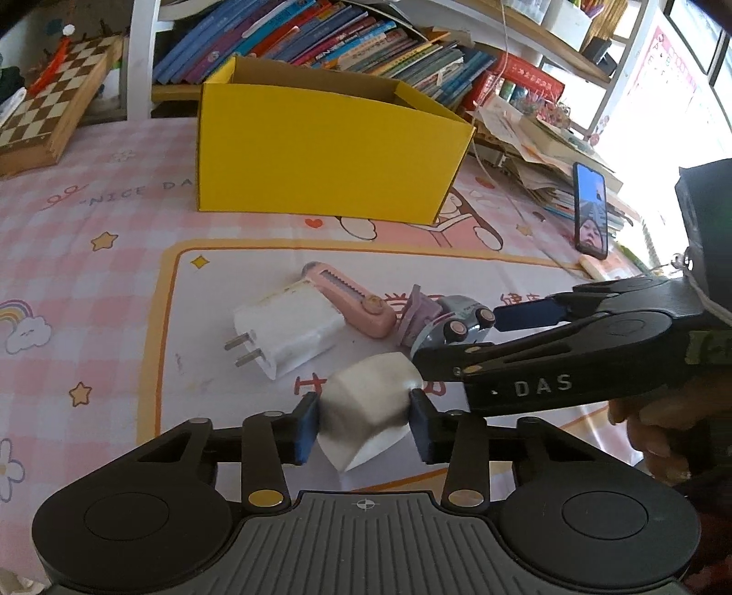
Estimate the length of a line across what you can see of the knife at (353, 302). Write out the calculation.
Physical size ≈ 7.7 cm
Edge pixels: (305, 266), (392, 332)
Apparent size = √((392 - 305)² + (332 - 266)²) = 109 px
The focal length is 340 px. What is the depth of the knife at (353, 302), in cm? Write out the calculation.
Depth = focal length · physical size / apparent size = 340 · 7.7 / 109 = 24.0 cm
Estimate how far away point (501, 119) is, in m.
0.552
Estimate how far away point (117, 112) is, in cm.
41.8
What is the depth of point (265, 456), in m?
0.076
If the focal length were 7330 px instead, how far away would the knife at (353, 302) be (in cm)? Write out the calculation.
Depth = focal length · physical size / apparent size = 7330 · 7.7 / 109 = 517.8 cm
